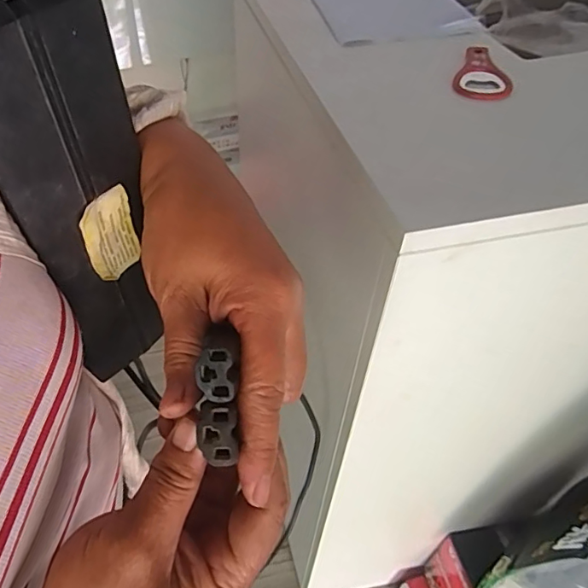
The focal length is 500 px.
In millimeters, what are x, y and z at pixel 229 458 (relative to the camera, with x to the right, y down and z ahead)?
(-26, 63, 189)

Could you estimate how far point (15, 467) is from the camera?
0.182m

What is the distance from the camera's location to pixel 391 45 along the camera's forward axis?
526 millimetres

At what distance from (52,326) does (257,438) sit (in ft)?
0.322

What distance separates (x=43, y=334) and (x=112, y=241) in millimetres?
66

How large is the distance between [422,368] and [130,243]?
1.024 ft

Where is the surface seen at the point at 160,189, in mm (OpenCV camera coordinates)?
(-64, -49, 226)

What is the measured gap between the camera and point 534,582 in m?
0.720

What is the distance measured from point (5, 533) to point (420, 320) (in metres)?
0.320

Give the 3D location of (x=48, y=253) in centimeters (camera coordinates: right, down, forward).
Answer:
(-11.4, -1.9, 21.3)

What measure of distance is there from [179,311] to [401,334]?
0.246 meters

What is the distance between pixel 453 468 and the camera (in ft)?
2.343

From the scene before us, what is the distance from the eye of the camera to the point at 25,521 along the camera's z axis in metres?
0.194

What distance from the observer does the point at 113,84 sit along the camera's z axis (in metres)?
0.202

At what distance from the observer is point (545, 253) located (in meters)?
0.390

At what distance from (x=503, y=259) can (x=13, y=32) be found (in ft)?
1.088

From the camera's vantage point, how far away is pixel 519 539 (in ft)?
3.135

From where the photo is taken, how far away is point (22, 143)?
18.0 cm
